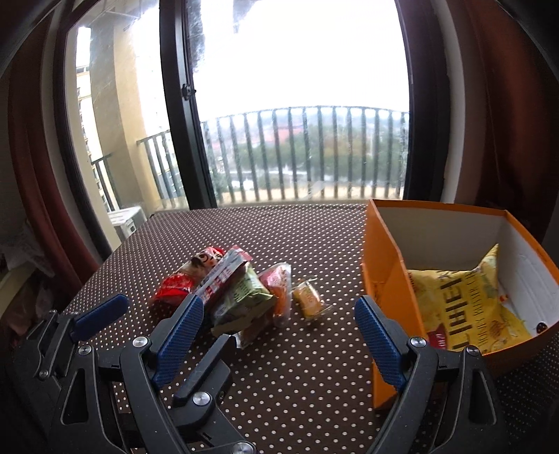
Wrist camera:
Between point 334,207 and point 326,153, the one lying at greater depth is point 326,153.
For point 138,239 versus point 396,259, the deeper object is point 138,239.
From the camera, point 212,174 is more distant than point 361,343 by 49.4cm.
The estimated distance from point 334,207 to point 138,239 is 52.5cm.
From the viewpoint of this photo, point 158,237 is 49.2cm away.
